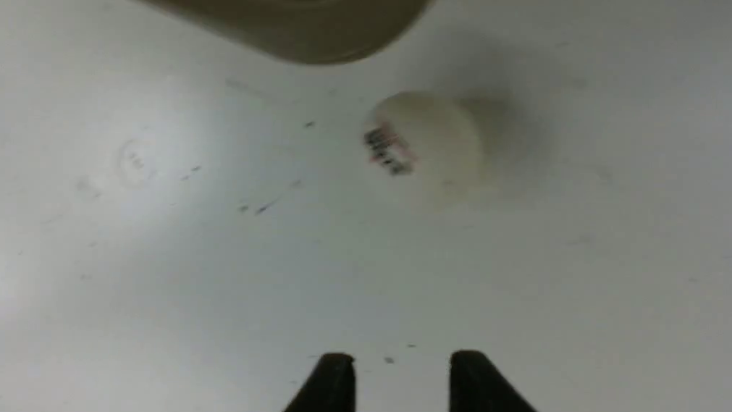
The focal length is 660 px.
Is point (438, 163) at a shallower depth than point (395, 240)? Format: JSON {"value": true}
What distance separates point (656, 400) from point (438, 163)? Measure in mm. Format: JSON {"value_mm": 103}
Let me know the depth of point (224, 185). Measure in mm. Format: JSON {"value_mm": 255}
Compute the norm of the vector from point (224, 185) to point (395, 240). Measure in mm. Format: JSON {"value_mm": 72}
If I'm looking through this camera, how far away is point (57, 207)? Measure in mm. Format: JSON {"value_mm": 287}
